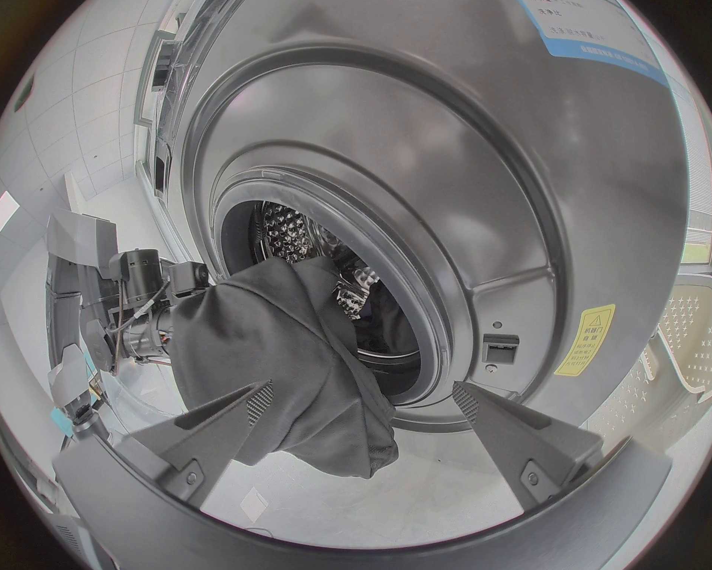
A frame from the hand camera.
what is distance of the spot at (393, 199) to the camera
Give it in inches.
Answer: Depth: 3.4 in.
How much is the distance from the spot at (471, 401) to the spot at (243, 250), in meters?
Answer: Estimated: 0.305 m.
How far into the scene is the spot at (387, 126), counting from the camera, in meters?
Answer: About 0.065 m.
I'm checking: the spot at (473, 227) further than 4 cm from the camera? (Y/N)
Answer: Y
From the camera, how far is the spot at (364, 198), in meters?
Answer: 0.094 m, roughly.
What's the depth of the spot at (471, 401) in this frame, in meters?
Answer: 0.074 m, roughly.
